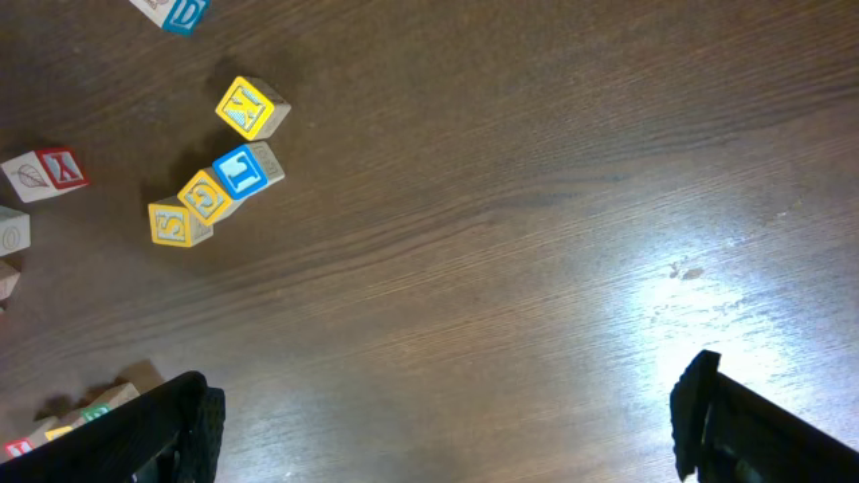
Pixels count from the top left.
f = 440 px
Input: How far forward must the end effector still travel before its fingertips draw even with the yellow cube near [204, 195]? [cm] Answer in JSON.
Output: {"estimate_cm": 21.9}
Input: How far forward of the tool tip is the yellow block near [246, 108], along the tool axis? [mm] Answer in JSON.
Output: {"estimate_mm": 224}
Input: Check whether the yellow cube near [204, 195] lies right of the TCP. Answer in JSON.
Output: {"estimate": false}
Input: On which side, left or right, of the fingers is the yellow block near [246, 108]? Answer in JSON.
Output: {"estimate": "left"}
